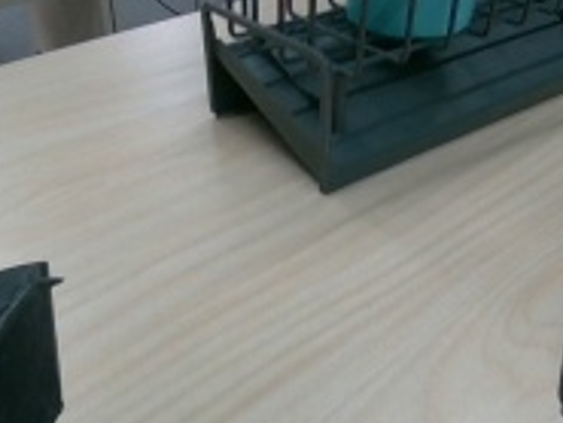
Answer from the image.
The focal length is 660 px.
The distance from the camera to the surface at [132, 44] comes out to 43.9 cm.
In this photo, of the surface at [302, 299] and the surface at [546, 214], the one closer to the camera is the surface at [302, 299].
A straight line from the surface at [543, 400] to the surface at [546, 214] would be 10.2 cm long.
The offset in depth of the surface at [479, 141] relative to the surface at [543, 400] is 13.3 cm.
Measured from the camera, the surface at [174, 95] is 37.1 cm away.
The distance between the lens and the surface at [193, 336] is 21.6 cm.
